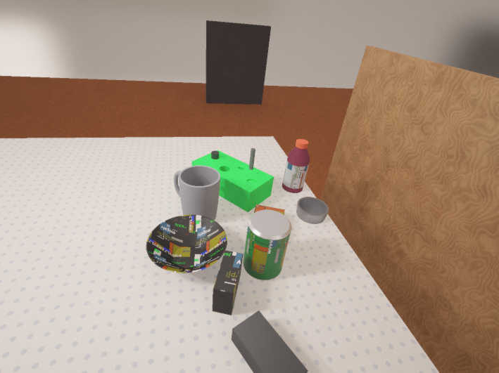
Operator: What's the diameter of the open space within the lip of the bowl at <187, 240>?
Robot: 0.140 meters
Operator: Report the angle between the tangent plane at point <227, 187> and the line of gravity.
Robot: 0°
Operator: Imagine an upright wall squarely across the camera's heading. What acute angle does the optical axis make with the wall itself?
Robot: 56°
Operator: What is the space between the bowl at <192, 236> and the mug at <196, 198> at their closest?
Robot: 0.009 meters
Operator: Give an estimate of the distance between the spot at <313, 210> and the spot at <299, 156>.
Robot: 0.137 meters
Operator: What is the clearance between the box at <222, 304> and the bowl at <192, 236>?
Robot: 0.004 meters
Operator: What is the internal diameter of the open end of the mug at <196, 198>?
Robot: 0.077 meters
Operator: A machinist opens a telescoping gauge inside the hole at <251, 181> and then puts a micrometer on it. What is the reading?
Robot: 0.023 meters
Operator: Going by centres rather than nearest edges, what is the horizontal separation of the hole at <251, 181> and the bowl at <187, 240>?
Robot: 0.224 meters
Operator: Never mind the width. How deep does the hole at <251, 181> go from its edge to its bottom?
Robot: 0.005 meters
